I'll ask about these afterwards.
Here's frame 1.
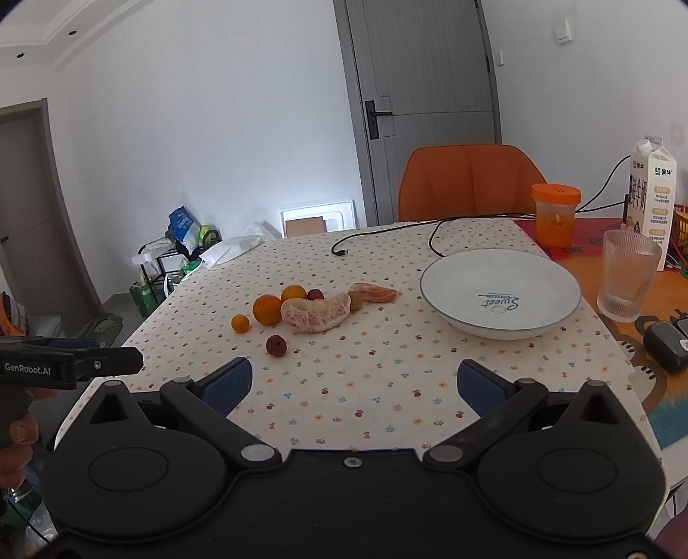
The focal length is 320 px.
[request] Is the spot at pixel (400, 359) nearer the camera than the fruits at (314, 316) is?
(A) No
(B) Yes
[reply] B
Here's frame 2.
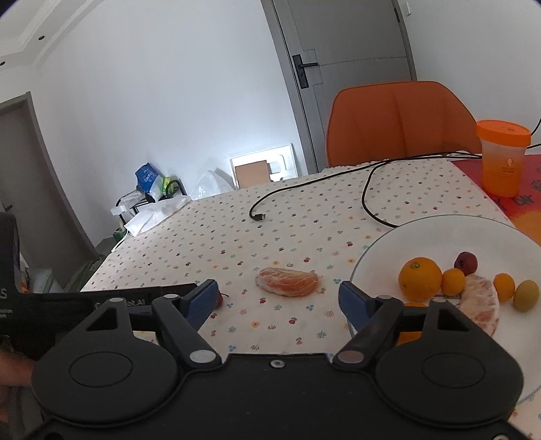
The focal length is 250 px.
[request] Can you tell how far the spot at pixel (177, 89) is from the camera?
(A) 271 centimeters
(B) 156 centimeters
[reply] B
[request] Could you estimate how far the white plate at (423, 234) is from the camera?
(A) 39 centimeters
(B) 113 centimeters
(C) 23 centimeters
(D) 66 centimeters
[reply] C
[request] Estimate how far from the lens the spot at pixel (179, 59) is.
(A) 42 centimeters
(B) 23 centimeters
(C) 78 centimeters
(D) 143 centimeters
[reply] D
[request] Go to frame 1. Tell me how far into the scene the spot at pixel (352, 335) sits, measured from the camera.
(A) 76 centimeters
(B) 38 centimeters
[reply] B
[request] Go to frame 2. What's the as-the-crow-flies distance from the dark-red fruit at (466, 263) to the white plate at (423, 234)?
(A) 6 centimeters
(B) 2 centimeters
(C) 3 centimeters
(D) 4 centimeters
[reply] A
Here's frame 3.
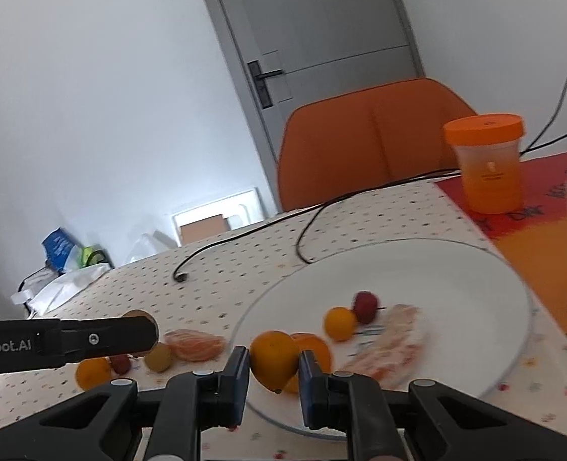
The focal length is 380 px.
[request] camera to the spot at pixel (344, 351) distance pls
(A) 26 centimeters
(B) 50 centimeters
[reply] A
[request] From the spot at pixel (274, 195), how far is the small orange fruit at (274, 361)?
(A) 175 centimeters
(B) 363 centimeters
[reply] A
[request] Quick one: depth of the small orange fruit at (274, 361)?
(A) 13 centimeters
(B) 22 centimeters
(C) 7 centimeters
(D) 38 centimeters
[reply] A
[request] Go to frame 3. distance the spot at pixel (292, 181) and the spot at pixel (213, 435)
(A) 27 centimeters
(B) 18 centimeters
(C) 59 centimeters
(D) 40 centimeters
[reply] C
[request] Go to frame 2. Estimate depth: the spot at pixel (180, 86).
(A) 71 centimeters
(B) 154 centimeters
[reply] B
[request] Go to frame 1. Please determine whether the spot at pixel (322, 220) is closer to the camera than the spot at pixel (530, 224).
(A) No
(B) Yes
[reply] A
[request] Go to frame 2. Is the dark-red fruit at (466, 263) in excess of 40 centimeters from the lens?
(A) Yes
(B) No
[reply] B
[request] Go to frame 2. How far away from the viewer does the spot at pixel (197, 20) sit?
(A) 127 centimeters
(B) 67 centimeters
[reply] A
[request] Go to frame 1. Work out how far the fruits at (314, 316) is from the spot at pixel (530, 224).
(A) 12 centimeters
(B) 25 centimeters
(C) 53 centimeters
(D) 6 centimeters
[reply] C
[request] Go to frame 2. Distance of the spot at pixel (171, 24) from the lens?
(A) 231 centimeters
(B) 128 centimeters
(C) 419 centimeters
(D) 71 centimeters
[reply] B
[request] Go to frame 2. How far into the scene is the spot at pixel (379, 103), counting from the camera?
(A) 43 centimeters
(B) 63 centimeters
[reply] B
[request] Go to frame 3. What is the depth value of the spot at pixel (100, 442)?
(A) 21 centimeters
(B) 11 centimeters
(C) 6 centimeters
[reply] C
